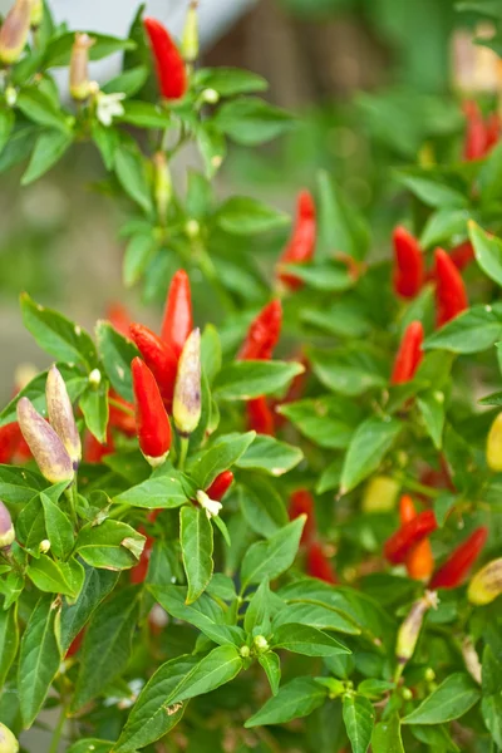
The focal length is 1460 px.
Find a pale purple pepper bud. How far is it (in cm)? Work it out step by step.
Location: (63, 414)
Endpoints: (50, 367), (75, 468)
Size in pixels = sqrt((75 - 50)^2 + (468 - 367)^2) = 104 px
True size ≈ 2.8 cm
Distance from the camera = focal length * true size / size in pixels = 1460 * 2.8 / 104 = 39.3 cm
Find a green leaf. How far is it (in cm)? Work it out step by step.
Location: (38, 659)
Endpoints: (26, 728), (48, 595)
Size in pixels = sqrt((48 - 26)^2 + (728 - 595)^2) = 135 px
True size ≈ 3.5 cm
Distance from the camera = focal length * true size / size in pixels = 1460 * 3.5 / 135 = 37.9 cm
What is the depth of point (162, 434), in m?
0.400
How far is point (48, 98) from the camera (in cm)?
45.2
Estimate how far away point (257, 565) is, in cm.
41.1
